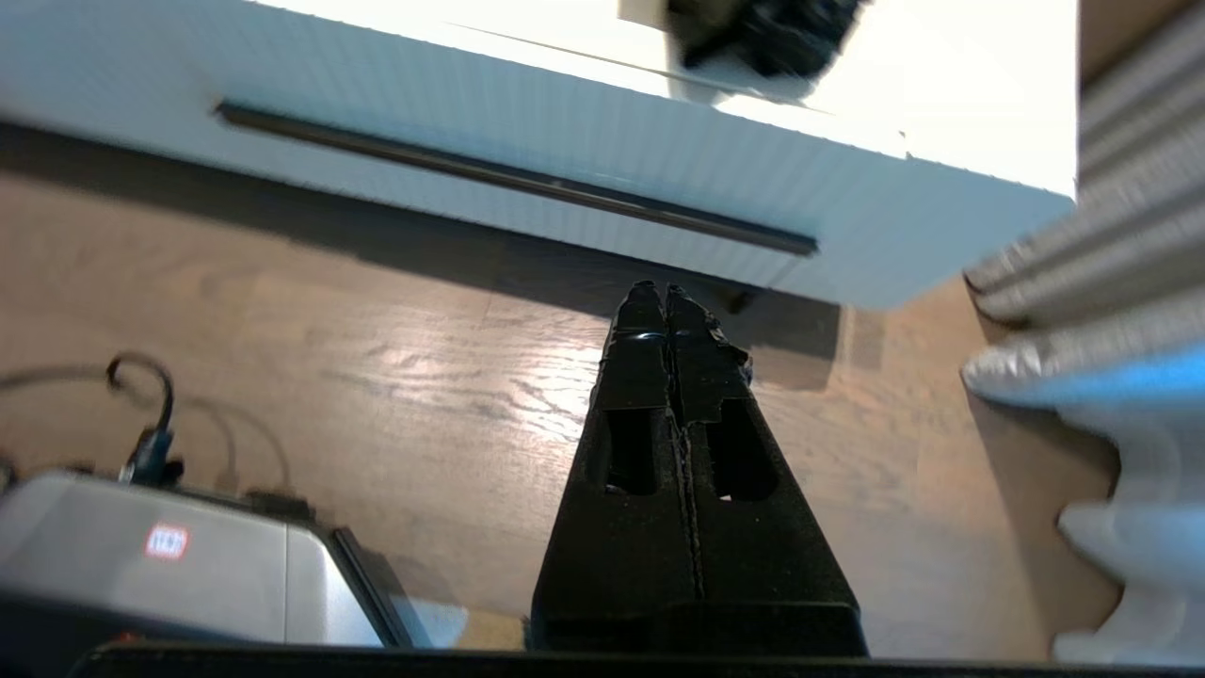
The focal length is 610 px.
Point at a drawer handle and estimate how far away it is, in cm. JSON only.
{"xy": [507, 177], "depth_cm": 58.4}
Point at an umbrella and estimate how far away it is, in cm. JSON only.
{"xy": [763, 32], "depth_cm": 39.3}
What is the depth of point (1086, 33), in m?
0.700
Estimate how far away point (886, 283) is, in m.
0.654
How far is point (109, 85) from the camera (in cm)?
58.7
